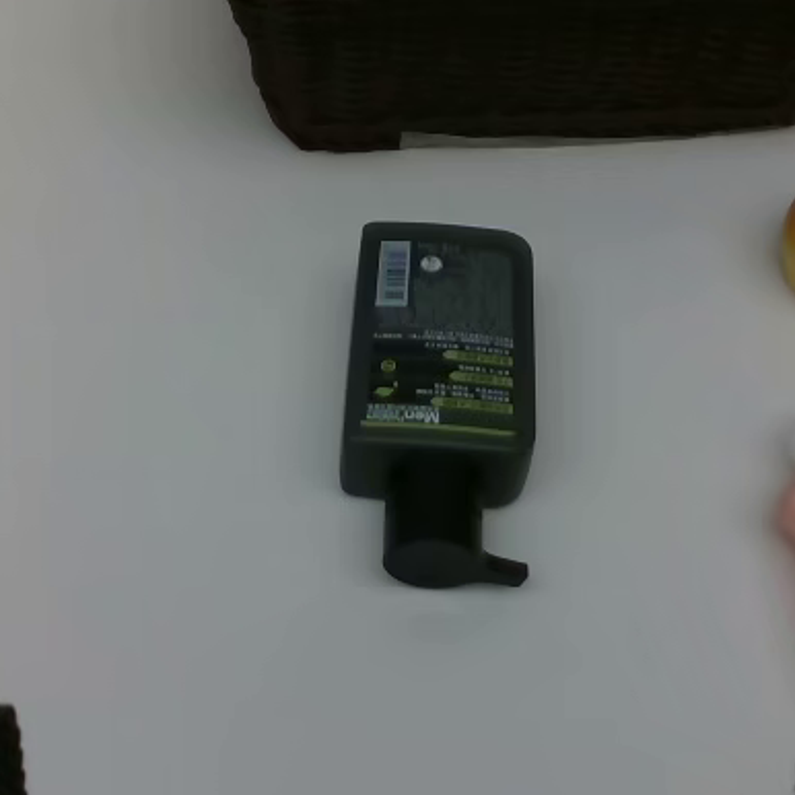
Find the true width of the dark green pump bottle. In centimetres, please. 6.3cm
